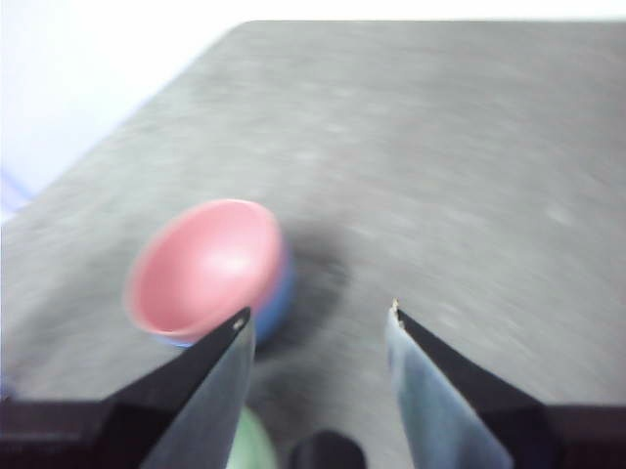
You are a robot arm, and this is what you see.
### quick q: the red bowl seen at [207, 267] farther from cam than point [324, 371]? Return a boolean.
True

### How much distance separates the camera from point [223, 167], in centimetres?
About 64.9 cm.

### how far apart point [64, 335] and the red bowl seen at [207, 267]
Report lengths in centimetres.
I'd say 21.2 cm.

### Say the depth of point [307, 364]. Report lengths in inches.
Point [307, 364] sits about 15.9 in away.

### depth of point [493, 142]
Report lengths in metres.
About 0.510 m from the camera.

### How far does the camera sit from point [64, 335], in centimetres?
Roughly 52.6 cm.

